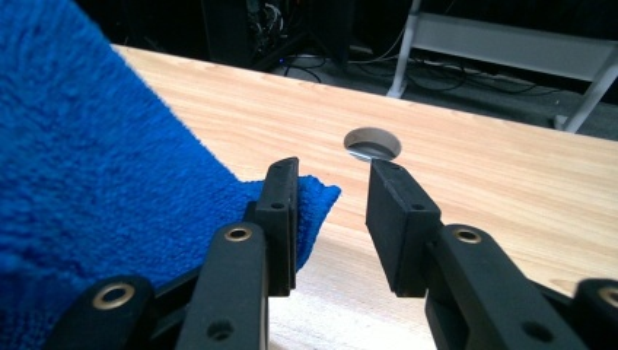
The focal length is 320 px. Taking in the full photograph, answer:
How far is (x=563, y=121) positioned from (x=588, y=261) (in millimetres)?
1498

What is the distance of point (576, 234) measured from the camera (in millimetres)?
212

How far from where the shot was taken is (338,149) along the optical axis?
0.27 meters

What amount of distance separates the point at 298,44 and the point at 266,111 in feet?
5.39

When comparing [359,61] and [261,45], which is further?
[359,61]

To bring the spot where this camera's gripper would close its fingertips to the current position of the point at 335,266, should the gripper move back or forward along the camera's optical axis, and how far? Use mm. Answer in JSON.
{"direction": "forward", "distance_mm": 81}

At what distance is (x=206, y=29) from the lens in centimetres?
141.8

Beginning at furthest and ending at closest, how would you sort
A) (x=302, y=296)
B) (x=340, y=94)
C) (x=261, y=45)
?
(x=261, y=45) → (x=340, y=94) → (x=302, y=296)

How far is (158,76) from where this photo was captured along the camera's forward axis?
0.36 meters

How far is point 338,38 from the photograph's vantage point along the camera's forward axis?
1453 millimetres

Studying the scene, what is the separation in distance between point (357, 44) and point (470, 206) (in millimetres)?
1822

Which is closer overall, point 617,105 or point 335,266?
point 335,266

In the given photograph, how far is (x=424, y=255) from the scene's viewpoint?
2.92 inches

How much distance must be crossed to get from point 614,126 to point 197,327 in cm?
195.1

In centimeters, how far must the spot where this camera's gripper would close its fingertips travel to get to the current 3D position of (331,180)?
13.5

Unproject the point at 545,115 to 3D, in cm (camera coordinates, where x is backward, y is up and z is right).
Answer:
(-144.2, 26.9, 108.9)

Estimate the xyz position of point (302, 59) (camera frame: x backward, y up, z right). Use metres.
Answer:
(-1.852, 0.676, -0.035)

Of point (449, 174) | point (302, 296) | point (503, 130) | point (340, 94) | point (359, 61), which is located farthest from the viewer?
point (359, 61)

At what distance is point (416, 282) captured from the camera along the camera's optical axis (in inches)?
3.12

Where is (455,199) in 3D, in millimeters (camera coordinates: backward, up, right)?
(-233, -18, 109)

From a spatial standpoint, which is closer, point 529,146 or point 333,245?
point 333,245

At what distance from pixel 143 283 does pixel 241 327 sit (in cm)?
2.5

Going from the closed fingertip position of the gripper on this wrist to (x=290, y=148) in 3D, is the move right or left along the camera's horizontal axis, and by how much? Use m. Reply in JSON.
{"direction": "left", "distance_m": 0.024}

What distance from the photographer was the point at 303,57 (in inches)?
73.29

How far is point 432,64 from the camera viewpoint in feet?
5.78

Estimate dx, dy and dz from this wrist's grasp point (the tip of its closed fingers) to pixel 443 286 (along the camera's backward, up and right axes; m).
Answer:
(0.046, -0.017, 0.020)

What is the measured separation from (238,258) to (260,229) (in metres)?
0.01
